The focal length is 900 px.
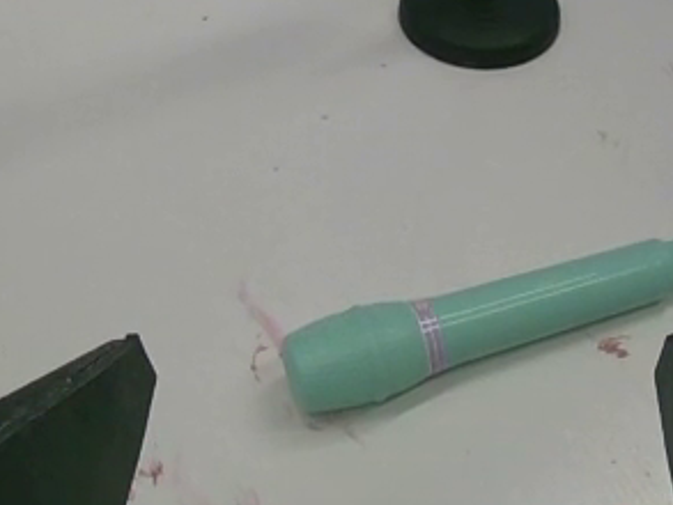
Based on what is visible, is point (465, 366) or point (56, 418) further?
point (465, 366)

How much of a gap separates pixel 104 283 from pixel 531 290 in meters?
0.221

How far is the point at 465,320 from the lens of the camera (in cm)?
41.8

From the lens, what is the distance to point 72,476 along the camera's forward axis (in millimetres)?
124

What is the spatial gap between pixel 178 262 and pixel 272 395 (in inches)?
3.83

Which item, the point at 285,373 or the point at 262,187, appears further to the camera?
the point at 262,187

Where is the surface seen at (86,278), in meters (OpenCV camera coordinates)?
(-0.129, 0.014, 0.485)

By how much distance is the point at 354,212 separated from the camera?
0.507 m

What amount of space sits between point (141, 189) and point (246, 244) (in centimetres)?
7.5

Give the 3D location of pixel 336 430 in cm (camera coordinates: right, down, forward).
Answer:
(0.1, 8.3, 42.4)

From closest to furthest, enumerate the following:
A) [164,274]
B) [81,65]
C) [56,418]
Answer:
[56,418] → [164,274] → [81,65]

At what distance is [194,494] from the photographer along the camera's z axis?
407 mm

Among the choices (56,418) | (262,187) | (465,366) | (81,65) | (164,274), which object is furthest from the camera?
(81,65)

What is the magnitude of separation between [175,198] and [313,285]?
0.328ft

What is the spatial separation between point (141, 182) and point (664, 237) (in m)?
0.298

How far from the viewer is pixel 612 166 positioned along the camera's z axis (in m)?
0.522

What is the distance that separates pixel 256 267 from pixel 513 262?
0.452 feet

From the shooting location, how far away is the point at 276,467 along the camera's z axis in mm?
414

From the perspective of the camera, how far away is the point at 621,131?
54.0 centimetres

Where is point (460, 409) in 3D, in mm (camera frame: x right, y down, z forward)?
(60, 75, 428)

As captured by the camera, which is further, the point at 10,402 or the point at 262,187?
the point at 262,187

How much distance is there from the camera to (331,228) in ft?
1.641

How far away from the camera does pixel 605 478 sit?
1.317 ft
